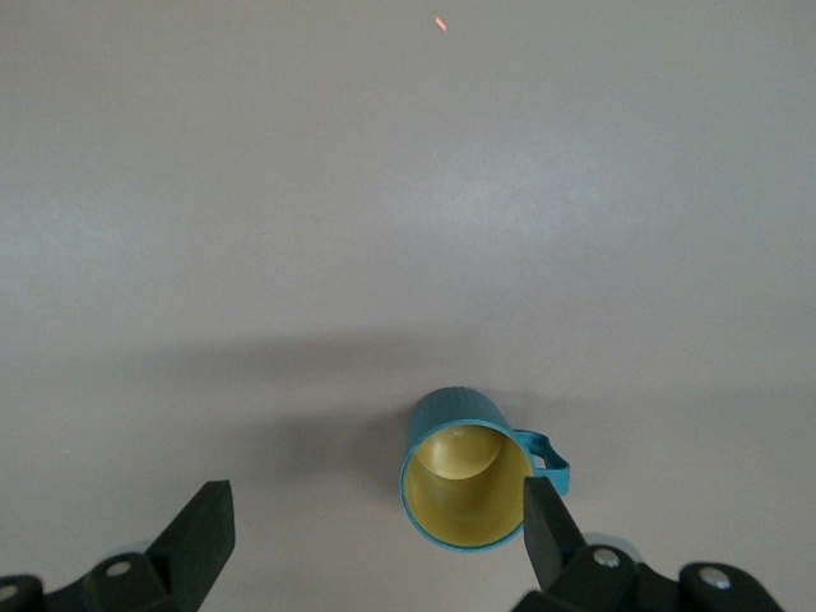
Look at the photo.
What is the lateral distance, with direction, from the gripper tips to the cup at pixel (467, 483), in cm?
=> 5.5 centimeters right
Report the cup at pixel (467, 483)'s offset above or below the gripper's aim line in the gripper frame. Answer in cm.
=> 9.5 centimeters down
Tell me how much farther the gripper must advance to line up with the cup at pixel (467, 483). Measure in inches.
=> 7.7 inches
